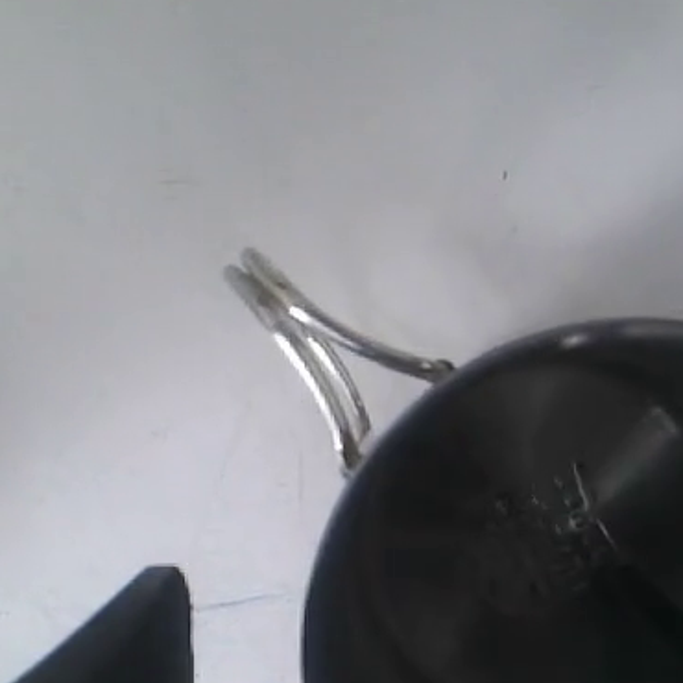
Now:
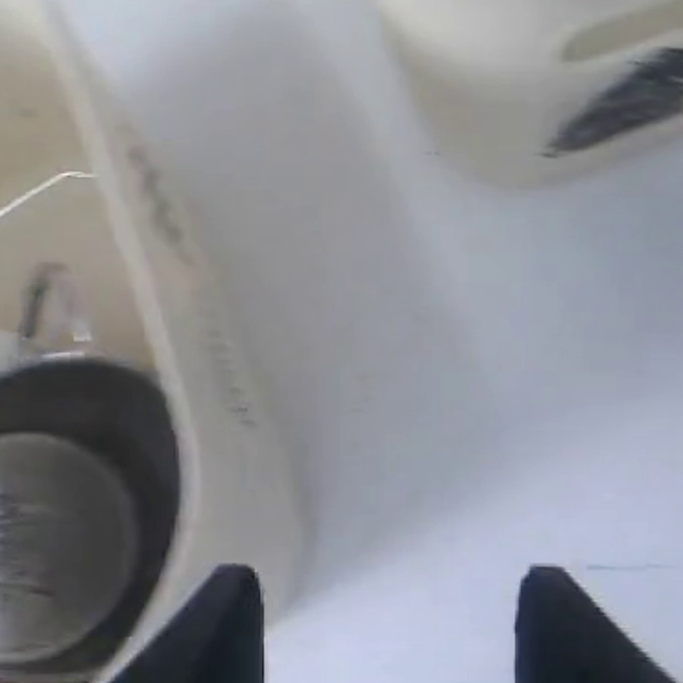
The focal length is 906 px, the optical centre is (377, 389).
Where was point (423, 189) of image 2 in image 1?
out of view
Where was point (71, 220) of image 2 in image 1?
out of view
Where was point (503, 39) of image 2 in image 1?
out of view
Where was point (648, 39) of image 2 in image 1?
out of view
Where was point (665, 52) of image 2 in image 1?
out of view
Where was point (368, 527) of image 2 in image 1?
out of view
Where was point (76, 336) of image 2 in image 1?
out of view
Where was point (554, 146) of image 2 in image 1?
out of view
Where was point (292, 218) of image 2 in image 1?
out of view
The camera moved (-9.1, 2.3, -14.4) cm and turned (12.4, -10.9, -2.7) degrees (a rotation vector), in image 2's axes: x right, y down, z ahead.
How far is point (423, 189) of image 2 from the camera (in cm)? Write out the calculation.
Match in image 1: out of view, so can't triangulate
Estimated depth ≈ 37.6 cm
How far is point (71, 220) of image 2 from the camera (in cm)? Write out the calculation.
Match in image 1: out of view, so can't triangulate
Estimated depth ≈ 40.0 cm
